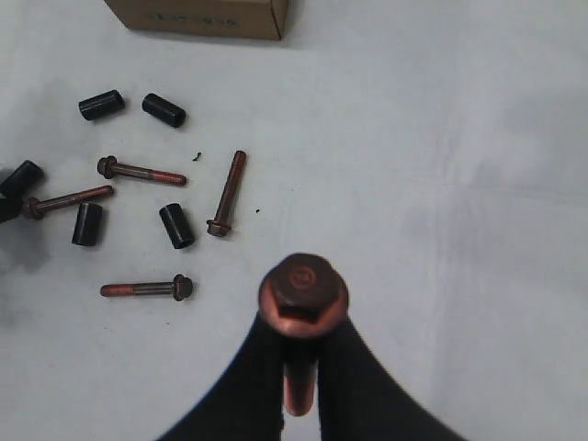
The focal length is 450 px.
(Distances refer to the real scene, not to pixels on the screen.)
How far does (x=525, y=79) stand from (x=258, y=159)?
22.8cm

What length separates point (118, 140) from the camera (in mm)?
397

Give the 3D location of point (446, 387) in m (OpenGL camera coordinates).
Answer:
(0.102, -0.132, -0.322)

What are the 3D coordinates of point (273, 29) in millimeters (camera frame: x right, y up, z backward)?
(-25, 147, -387)

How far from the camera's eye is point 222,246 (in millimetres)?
364

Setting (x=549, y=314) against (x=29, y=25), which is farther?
(x=29, y=25)

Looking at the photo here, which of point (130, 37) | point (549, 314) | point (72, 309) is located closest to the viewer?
point (549, 314)

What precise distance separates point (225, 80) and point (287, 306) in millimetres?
346

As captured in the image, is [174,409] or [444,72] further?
[444,72]

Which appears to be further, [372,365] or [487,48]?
[487,48]

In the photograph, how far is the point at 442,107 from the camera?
0.372 metres

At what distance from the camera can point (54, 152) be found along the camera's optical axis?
15.79 inches

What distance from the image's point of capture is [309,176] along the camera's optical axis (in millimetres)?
370

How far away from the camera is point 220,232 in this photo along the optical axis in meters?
0.356

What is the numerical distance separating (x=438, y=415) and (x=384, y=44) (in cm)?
29.6

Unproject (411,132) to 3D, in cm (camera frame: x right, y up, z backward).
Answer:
(8.9, 5.6, -37.0)

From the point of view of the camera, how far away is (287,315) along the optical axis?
0.085 metres

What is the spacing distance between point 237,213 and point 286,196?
0.140 feet

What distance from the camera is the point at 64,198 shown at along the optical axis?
1.241 ft

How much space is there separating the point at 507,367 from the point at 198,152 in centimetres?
29.0

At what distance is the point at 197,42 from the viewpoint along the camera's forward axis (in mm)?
412

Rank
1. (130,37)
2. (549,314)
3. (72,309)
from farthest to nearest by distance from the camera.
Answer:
1. (130,37)
2. (72,309)
3. (549,314)

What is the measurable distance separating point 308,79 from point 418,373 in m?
0.251
